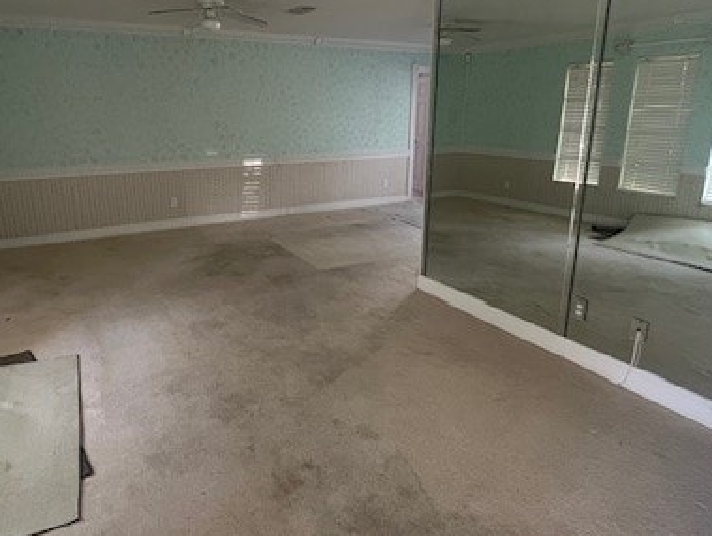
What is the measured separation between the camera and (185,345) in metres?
2.96

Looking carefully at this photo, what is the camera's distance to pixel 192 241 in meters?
5.12

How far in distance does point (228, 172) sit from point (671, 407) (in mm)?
4882

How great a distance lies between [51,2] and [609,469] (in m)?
4.89

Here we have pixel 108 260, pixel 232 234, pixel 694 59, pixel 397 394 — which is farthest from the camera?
pixel 232 234

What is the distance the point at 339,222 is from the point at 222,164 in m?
1.66

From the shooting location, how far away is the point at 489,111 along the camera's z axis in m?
4.12

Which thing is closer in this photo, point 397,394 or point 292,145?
point 397,394

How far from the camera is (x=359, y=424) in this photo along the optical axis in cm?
236

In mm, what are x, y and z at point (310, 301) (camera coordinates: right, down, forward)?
(-381, 244, 3700)

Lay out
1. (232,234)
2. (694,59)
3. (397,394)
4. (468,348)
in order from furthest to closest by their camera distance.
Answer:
1. (232,234)
2. (694,59)
3. (468,348)
4. (397,394)

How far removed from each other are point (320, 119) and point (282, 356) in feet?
14.1

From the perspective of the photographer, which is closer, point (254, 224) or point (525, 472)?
point (525, 472)

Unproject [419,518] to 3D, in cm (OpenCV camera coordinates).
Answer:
(21, 90, 187)

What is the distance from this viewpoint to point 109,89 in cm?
472

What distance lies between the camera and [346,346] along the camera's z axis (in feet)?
10.00

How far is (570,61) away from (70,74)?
463 cm

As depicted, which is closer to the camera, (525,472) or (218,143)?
(525,472)

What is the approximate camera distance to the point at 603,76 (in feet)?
9.51

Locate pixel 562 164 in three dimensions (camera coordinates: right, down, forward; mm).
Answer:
(1474, -779, 3609)

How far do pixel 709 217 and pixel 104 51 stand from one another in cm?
576

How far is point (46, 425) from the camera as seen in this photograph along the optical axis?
83.3 inches

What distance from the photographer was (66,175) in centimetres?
474
